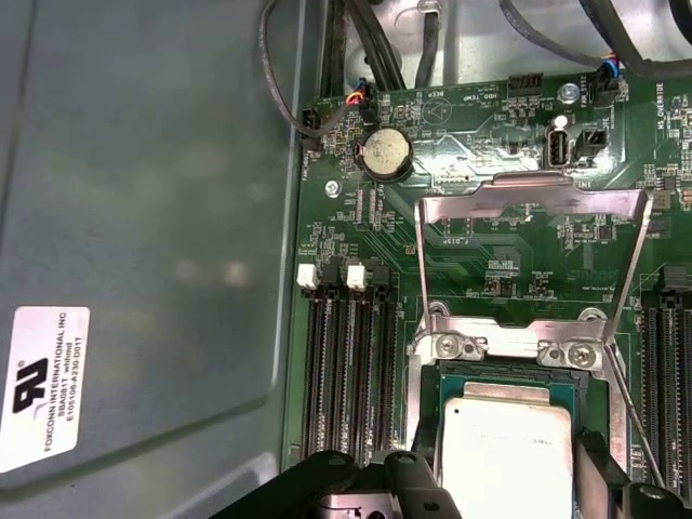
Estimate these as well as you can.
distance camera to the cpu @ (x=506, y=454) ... 0.147 m
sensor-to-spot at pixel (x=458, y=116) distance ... 0.171 m
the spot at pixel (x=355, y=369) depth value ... 0.171 m
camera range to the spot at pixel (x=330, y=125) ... 0.171 m
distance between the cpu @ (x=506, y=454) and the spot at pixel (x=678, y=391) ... 0.060 m
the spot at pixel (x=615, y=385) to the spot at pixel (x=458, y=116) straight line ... 0.114 m
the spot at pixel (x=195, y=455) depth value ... 0.130 m
